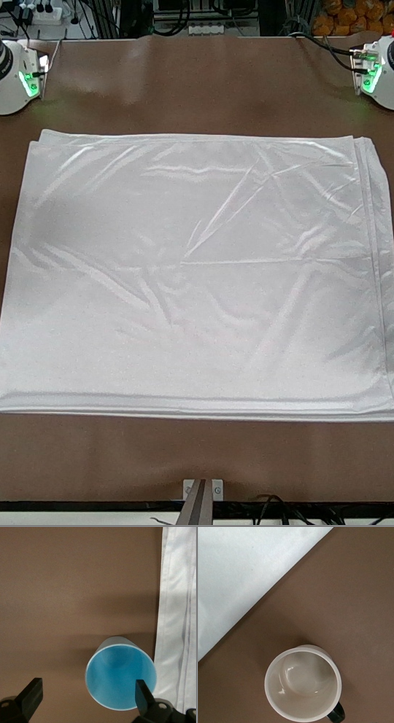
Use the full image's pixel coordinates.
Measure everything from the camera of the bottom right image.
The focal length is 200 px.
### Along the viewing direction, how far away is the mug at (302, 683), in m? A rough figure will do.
Around 0.33 m.

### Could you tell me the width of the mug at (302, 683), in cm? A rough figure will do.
Around 10 cm.

